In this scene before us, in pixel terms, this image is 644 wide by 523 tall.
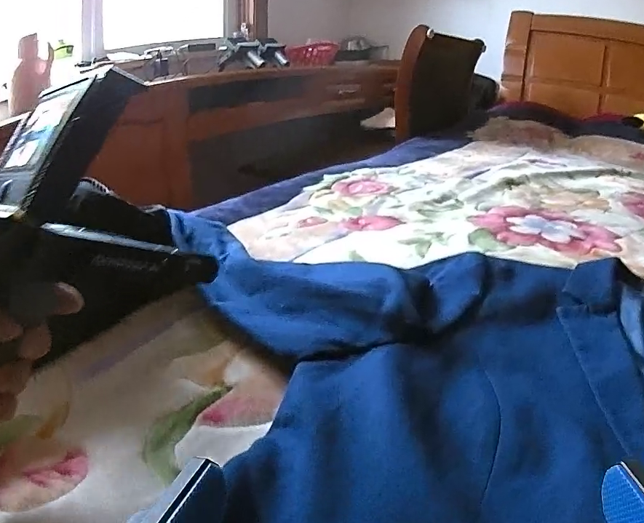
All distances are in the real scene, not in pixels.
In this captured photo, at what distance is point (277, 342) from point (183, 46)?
1604 mm

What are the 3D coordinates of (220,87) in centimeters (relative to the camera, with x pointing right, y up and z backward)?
(-29.8, 49.2, -123.4)

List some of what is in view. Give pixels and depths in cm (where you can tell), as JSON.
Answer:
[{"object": "large blue jacket", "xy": [418, 421], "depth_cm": 21.9}, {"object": "floral bedspread", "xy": [527, 218]}]

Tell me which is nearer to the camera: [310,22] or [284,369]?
[284,369]

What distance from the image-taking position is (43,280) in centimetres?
22.6

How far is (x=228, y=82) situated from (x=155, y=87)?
0.249 m

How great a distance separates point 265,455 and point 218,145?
52.81 inches

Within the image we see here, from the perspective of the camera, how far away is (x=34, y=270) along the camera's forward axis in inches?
8.55

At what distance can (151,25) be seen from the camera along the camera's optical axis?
1.470 metres

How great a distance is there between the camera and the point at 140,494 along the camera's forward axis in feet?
0.642

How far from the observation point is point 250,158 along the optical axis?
1.533 m

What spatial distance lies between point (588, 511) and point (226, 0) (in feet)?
6.469

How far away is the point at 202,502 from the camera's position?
3.77 inches

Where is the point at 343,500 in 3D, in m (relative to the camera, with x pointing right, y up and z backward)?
(0.006, -0.101, -0.180)

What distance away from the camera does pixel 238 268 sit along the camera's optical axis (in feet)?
1.094

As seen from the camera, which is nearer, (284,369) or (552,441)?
(552,441)

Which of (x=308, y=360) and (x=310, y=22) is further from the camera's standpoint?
(x=310, y=22)

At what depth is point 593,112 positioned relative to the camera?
145.2 cm
